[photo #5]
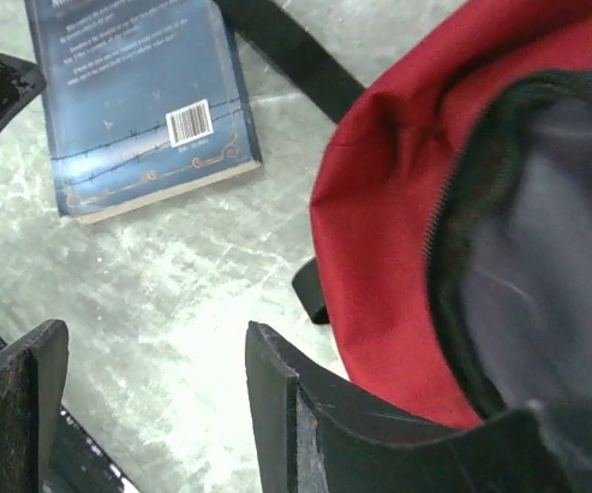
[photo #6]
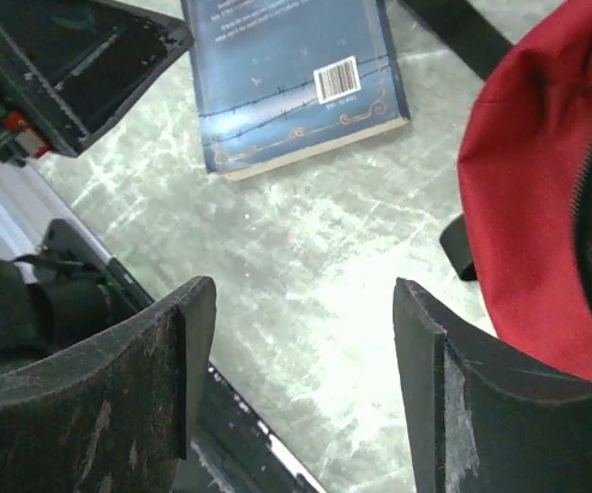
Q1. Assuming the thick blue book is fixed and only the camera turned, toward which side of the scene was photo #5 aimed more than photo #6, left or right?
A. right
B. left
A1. A

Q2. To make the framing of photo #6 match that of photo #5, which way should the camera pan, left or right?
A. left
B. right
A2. B

